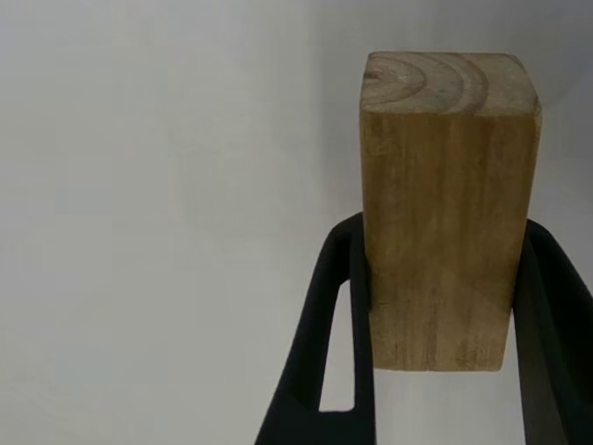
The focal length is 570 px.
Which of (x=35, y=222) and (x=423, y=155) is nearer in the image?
(x=423, y=155)

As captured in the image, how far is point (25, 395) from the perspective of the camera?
9.06 inches

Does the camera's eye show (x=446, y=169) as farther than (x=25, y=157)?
No

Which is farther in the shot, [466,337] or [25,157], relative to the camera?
[25,157]

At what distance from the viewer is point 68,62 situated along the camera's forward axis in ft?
0.492

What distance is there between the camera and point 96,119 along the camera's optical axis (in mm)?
157

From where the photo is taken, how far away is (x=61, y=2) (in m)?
0.142

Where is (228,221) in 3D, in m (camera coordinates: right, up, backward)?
(-0.018, 0.000, -0.164)

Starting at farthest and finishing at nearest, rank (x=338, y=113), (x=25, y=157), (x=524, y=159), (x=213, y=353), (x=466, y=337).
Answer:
(x=213, y=353) > (x=25, y=157) > (x=338, y=113) > (x=466, y=337) > (x=524, y=159)

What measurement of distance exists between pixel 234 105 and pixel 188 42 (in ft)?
0.055

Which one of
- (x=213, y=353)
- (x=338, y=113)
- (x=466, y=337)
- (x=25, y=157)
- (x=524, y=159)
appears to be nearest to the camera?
(x=524, y=159)

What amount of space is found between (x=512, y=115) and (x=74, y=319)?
164 mm

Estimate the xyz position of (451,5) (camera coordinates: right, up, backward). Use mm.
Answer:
(33, 47, -120)

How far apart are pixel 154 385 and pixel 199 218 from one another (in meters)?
0.078

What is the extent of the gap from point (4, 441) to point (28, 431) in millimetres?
17

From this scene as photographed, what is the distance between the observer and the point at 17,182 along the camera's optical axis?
0.570ft

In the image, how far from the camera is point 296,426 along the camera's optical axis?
7.4cm

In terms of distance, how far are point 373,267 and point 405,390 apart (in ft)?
0.319

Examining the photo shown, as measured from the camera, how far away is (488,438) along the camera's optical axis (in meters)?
0.190

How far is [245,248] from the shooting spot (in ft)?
0.552

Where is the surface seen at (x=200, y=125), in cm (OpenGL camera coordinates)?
(-2.3, 2.4, -15.0)

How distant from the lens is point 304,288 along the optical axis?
0.563ft

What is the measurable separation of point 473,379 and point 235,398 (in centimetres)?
8.5
